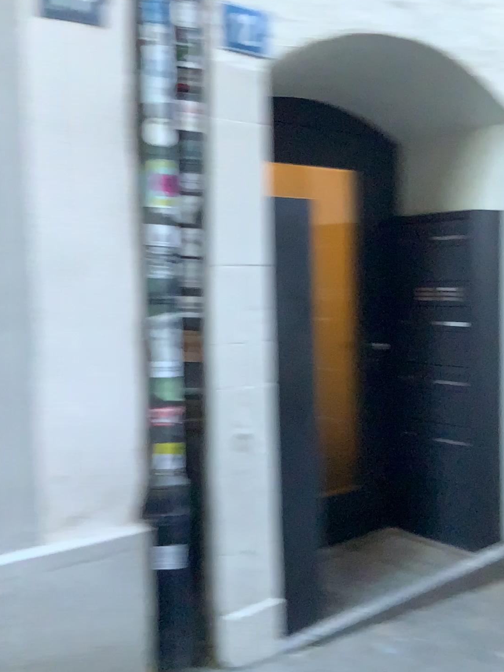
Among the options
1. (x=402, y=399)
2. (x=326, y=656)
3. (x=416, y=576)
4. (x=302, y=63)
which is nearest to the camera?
(x=326, y=656)

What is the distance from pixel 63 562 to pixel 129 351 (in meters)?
0.68

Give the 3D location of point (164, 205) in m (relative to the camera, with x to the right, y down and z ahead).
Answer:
(-0.30, -0.44, 2.51)

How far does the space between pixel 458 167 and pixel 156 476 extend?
2.32 m

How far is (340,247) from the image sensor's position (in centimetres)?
299

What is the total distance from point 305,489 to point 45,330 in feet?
3.91

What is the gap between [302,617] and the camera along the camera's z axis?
2.87 meters

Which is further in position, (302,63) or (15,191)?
(302,63)

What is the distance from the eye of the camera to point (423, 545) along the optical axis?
381 centimetres

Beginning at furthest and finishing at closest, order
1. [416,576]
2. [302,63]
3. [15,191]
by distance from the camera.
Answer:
1. [416,576]
2. [302,63]
3. [15,191]

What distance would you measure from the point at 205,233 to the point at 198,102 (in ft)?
1.54

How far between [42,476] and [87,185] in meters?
0.90

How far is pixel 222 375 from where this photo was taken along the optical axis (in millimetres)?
2588

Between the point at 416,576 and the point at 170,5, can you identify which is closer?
the point at 170,5

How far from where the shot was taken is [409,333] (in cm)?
369

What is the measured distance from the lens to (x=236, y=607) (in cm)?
281

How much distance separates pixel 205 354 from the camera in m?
2.59

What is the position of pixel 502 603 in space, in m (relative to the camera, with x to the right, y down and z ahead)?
(1.14, 1.22, 3.35)

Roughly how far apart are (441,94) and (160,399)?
6.78ft

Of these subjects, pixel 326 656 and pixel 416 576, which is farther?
pixel 416 576

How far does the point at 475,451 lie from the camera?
3881 mm

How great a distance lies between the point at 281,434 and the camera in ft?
8.84

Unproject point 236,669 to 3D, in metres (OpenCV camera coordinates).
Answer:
(-0.05, 1.17, 2.61)
